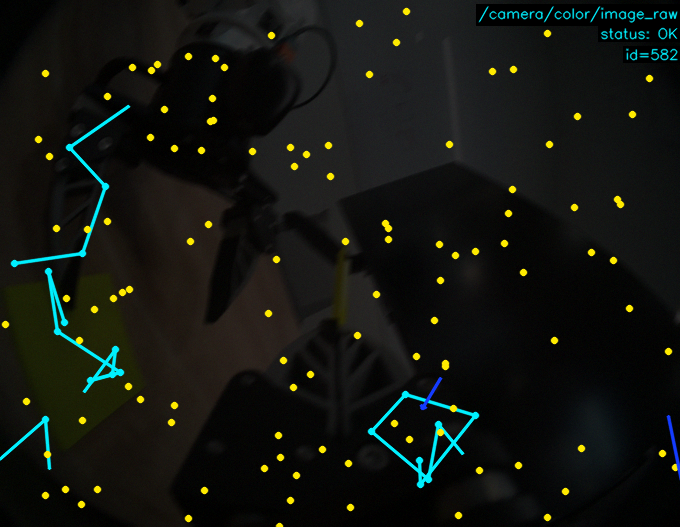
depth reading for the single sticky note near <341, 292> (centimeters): 13.5
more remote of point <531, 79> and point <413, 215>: point <531, 79>
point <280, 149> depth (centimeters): 179.8
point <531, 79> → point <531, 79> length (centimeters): 1.1
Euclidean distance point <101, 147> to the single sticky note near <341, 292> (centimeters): 13.7
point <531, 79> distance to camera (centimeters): 175.0
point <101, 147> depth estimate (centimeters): 10.1
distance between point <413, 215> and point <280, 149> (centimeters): 152.1
